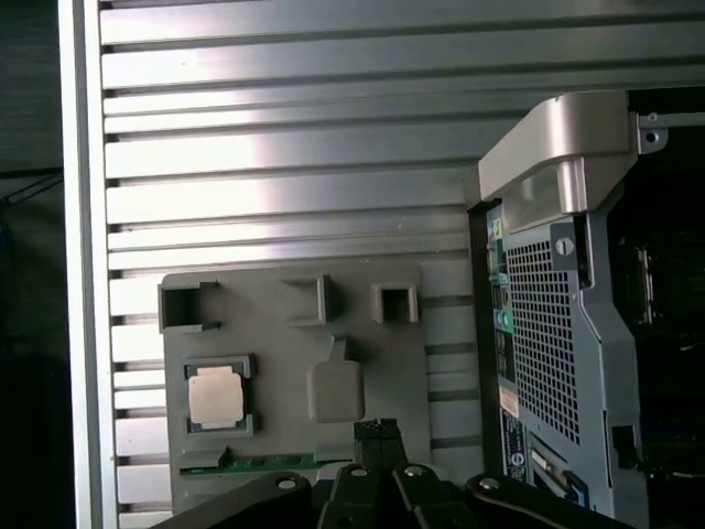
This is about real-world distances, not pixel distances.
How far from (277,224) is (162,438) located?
0.679 ft

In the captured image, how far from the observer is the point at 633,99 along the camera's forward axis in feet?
0.676

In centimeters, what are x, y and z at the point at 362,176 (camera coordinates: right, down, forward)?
(1.1, -7.9, 37.7)

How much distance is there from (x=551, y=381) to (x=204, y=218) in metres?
0.295

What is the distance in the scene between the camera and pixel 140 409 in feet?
1.224

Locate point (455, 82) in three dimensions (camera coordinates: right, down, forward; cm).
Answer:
(9.2, -16.3, 37.9)

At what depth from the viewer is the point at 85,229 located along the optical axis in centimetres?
38.0

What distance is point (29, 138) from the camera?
1246mm

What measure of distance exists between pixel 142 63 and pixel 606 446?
441mm

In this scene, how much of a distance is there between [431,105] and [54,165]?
1267 mm

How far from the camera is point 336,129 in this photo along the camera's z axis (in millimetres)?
379

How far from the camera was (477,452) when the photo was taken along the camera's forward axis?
0.368m

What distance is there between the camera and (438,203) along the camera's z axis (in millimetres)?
376

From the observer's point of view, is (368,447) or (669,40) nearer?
(368,447)

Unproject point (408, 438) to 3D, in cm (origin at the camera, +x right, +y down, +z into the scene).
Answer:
(4.8, 14.1, 36.4)

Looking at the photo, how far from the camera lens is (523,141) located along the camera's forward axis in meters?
0.237

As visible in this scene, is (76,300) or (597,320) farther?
(76,300)

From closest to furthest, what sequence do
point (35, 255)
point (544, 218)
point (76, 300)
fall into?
point (544, 218)
point (76, 300)
point (35, 255)

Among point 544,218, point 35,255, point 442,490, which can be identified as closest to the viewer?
point 442,490

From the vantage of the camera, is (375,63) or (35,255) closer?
(375,63)

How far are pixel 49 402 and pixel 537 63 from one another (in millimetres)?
1405

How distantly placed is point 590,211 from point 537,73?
8.69 inches

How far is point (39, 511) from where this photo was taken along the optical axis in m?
1.200
